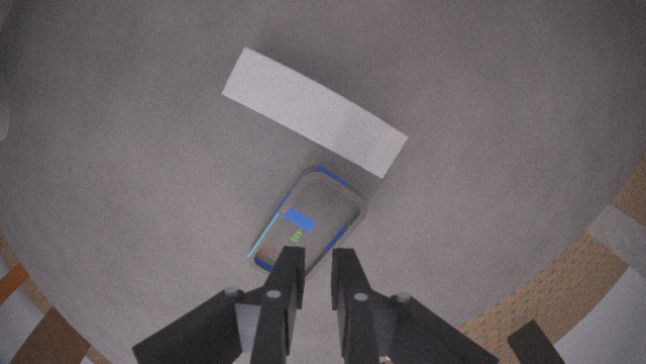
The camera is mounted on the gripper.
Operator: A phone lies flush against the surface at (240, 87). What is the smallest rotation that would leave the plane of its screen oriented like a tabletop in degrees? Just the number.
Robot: 0
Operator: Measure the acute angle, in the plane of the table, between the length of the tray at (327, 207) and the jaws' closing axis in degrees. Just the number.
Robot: 57
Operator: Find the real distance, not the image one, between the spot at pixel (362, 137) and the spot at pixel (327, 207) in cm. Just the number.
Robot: 5.8
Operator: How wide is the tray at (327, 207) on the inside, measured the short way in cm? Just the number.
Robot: 4.1
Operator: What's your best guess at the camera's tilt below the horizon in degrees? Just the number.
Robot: 69
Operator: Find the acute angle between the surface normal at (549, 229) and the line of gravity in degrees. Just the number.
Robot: 0
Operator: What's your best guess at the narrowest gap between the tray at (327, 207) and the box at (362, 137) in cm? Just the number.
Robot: 1.6
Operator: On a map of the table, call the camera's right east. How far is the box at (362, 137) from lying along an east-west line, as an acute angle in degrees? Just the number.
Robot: 29
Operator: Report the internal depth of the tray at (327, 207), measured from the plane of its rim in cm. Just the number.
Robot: 0.8
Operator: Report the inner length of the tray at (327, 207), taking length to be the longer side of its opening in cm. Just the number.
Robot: 8.1
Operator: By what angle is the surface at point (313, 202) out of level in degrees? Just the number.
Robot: 0
